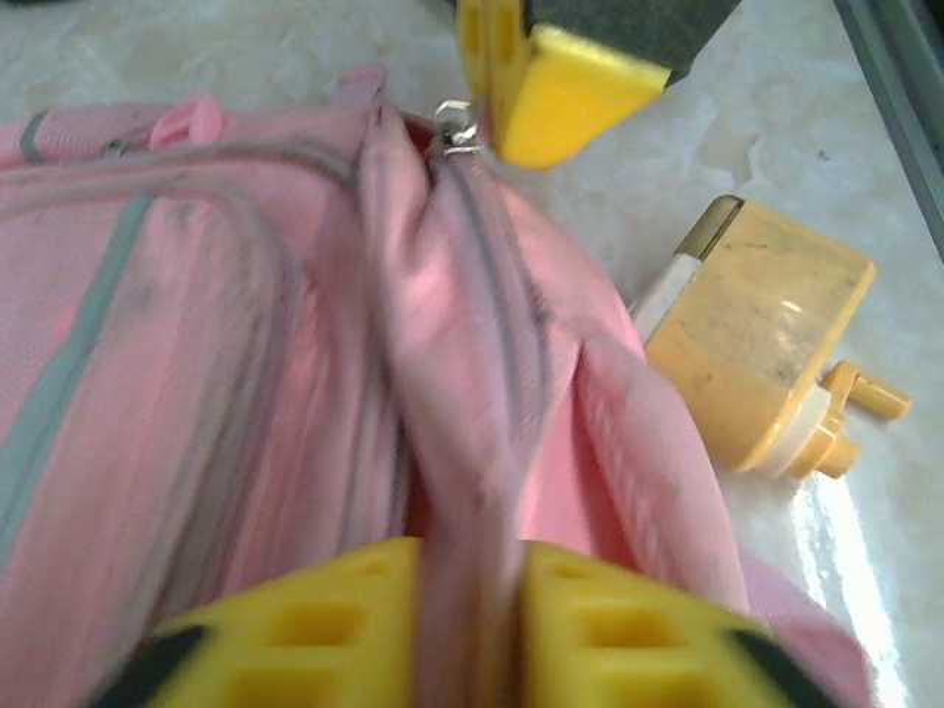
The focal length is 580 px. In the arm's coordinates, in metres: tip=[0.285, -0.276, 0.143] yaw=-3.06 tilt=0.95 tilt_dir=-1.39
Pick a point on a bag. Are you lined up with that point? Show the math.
Bag: pixel (297, 342)
Where the gripper would land if it went straight down: (515, 621)
Gap right in the image ~ -0.042 m
Gap up in the image ~ 0.054 m
Image right, in the arm's axes = (cos(yaw), sin(yaw)) = (cos(-3.06), sin(-3.06)) = (-0.997, -0.082)
Image up, in the arm's axes = (-sin(yaw), cos(yaw)) = (0.082, -0.997)
Move = gap right * image right + gap up * image up = -0.042 * (-0.997, -0.082) + 0.054 * (0.082, -0.997) = (0.046, -0.050) m
New position = tip + move = (0.285, -0.276) + (0.046, -0.050) = (0.331, -0.326) m
Distance to move = sqrt(0.046**2 + (-0.050)**2) = 0.068 m
Lined up (within 0.02 m)? 0.068 >= 0.02, so no
